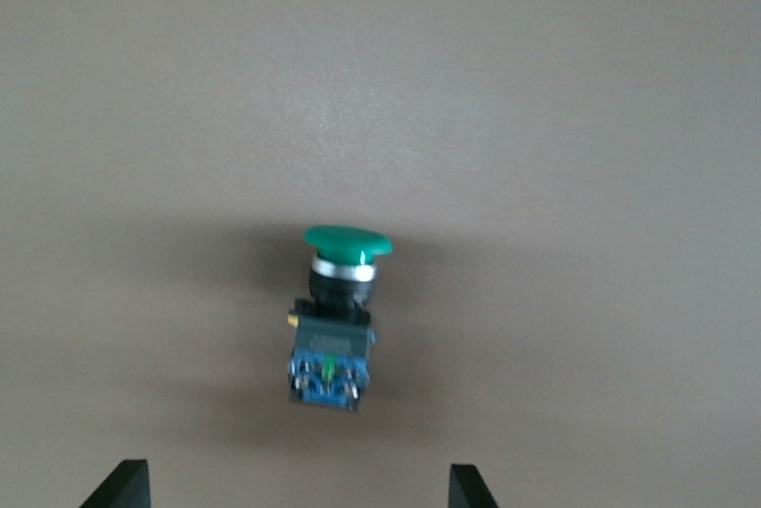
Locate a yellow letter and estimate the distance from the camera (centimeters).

I don't see any yellow letter in this image.

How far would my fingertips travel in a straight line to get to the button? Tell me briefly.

About 8.0cm from the button.

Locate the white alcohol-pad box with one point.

I don't see a white alcohol-pad box.

